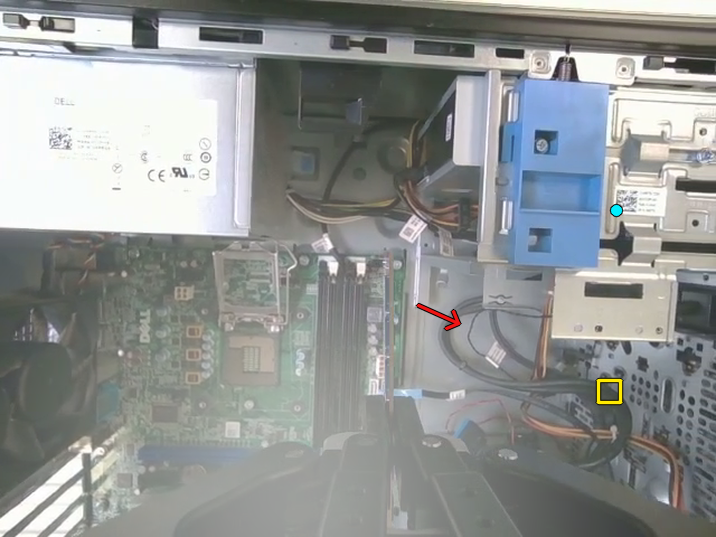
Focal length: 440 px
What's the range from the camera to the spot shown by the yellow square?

30.2 cm

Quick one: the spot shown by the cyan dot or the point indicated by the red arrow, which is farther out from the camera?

the point indicated by the red arrow

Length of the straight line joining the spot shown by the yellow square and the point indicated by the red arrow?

11.7 cm

